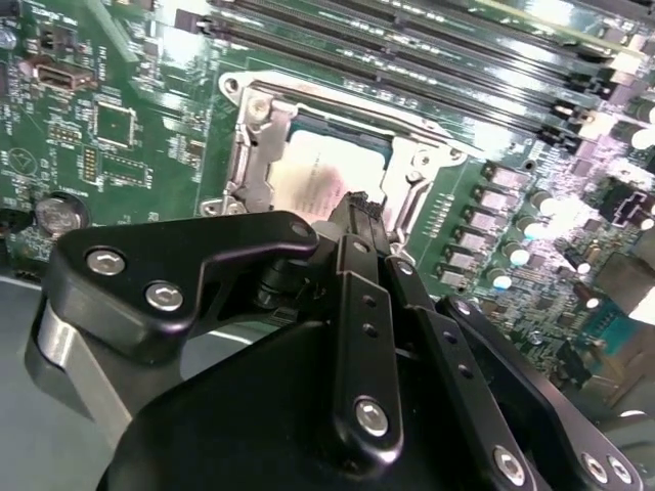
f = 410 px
What's the as-the-crow-flies distance from the spot at column 484, row 442 to the cpu cover at column 256, row 133? No need to be exact. Say it as you would aloud.
Answer:
Five inches.
Measure how far the spot at column 576, row 178 and the spot at column 92, row 405 are from each other. No need to be exact. Say it as you would aloud.
Answer:
Seven inches.
Measured from the camera, is the spot at column 484, row 442 farther than the cpu cover at column 256, row 133? Yes or no?
Answer:
No.
